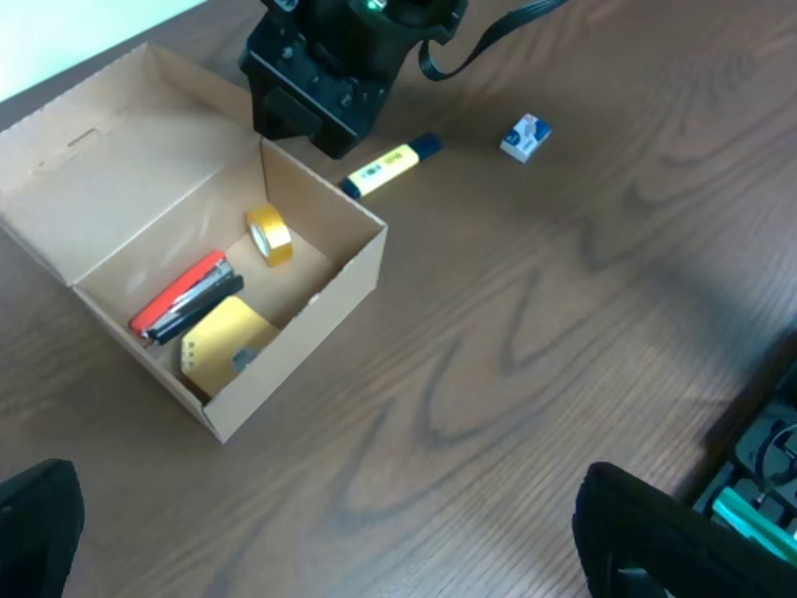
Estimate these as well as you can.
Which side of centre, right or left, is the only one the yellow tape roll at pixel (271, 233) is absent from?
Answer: Right
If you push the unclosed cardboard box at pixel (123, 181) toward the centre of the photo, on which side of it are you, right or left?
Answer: Left
